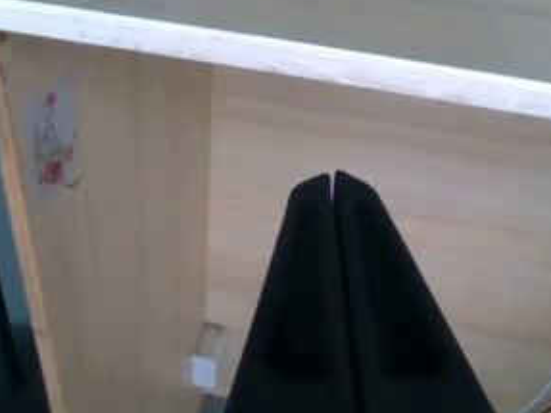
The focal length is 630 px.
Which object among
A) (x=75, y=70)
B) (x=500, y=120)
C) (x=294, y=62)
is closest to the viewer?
(x=294, y=62)

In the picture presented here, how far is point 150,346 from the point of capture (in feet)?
2.483

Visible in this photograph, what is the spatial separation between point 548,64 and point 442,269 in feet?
2.134

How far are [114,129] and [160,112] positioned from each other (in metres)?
0.105

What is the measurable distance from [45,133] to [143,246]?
0.255m

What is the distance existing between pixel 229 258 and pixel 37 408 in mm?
481

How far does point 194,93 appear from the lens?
745mm

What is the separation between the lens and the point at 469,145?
2.648ft

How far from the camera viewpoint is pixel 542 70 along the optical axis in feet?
1.013

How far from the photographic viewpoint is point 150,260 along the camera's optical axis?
0.695 meters

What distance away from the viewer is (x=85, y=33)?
0.339 metres

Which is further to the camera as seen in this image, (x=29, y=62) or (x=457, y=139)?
(x=457, y=139)

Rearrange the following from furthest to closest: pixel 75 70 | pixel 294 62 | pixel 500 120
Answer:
1. pixel 500 120
2. pixel 75 70
3. pixel 294 62

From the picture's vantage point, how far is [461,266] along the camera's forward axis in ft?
3.023

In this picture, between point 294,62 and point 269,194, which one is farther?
point 269,194

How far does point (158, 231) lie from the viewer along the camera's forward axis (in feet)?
2.298

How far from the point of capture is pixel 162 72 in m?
0.630

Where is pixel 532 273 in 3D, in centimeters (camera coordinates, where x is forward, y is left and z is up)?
(91.4, -37.4, -10.0)

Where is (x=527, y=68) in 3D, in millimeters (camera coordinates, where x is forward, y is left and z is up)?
(308, -122, 68)

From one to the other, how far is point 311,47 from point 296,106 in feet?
1.630

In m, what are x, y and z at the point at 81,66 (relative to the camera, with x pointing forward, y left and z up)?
(0.469, 0.148, 0.104)

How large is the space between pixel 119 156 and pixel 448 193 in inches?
18.70
